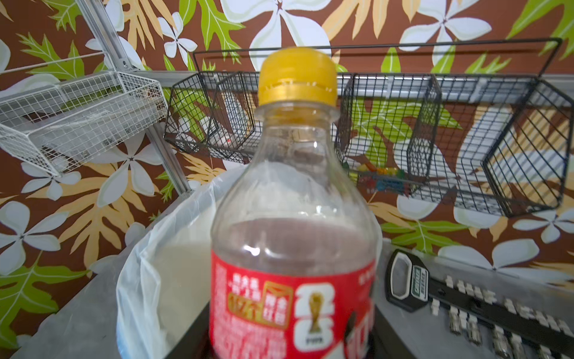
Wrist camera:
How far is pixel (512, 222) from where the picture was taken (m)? approx. 0.400 m
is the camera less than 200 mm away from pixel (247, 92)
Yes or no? no
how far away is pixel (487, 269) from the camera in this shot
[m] approx. 0.482 m
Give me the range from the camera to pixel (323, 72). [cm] approx. 7.1 cm
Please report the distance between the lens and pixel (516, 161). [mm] approx. 339 mm
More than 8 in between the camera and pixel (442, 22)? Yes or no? yes
